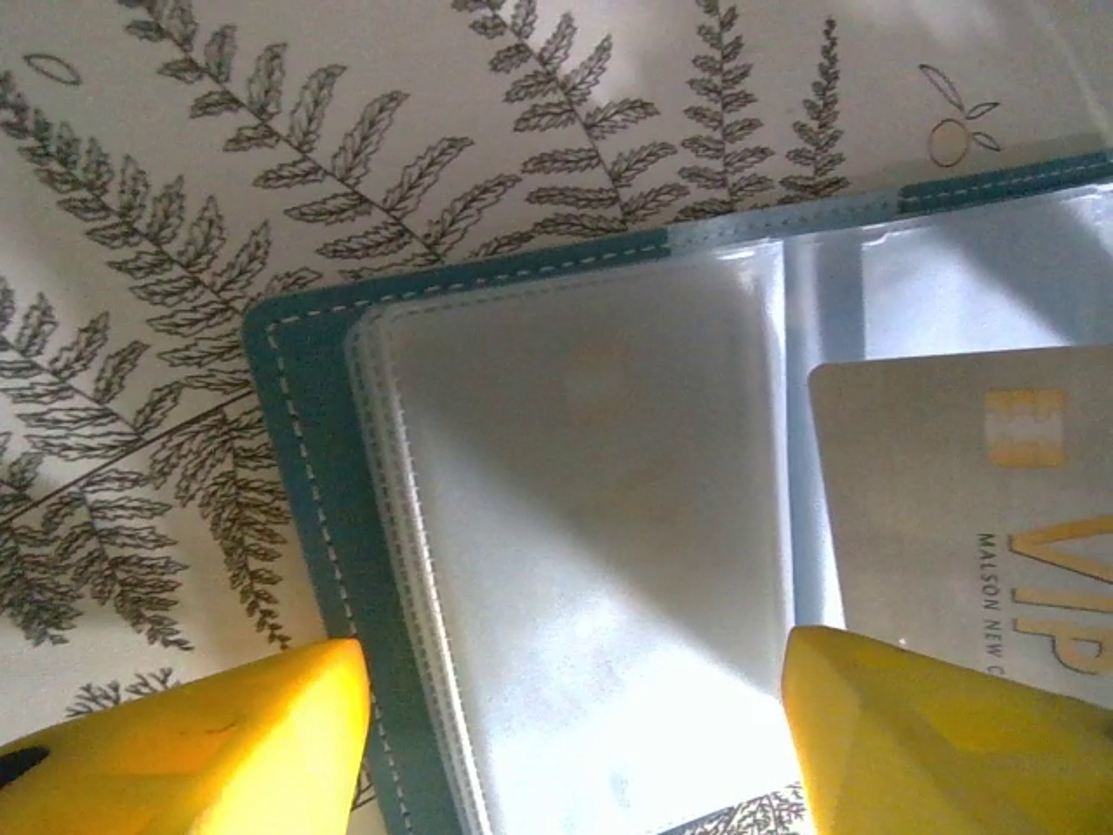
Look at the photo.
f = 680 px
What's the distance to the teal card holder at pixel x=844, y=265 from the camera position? 10.4 cm.
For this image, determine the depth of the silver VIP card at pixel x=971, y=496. 9.0 cm.
